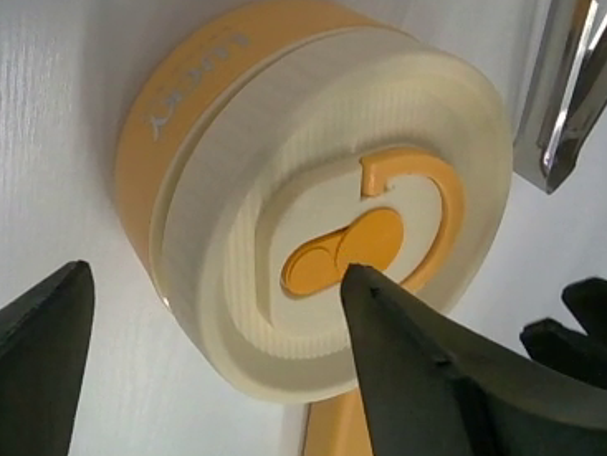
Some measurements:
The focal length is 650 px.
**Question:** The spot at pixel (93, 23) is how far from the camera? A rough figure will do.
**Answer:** About 177 millimetres

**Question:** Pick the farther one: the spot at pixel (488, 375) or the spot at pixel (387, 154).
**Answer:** The spot at pixel (387, 154)

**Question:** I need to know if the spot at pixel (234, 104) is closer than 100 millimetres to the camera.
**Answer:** No

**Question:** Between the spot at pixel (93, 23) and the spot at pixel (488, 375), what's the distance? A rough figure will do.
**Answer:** About 146 millimetres

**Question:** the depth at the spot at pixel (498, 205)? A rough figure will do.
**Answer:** About 227 millimetres

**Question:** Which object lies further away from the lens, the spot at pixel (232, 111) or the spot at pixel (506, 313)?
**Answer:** The spot at pixel (506, 313)

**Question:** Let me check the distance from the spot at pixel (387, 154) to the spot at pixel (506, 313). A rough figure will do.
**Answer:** About 297 millimetres

